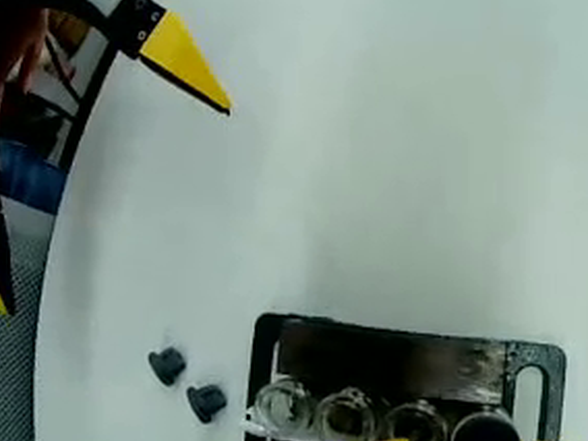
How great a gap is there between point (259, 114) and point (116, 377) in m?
0.167

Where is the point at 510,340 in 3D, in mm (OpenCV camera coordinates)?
(88, 51, 161)

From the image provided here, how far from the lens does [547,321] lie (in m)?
0.158

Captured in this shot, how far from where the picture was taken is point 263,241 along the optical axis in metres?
0.216

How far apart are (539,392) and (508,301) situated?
0.137 ft

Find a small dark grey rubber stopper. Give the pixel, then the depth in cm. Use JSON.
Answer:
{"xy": [487, 439], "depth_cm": 9.6}

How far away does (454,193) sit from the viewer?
188 mm

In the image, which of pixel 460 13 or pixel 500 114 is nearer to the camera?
pixel 500 114

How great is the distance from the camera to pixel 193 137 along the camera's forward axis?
252 millimetres

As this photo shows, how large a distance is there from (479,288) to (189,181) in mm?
164

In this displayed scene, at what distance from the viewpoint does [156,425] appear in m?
0.214

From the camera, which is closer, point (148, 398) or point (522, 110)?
point (522, 110)

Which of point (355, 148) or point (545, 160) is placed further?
point (355, 148)

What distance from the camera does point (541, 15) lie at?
19.8cm

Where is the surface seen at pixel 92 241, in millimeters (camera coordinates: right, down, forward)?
(-133, 11, 263)

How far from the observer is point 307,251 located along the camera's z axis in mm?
206

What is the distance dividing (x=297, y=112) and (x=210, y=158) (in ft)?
0.179

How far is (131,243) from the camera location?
0.249 metres
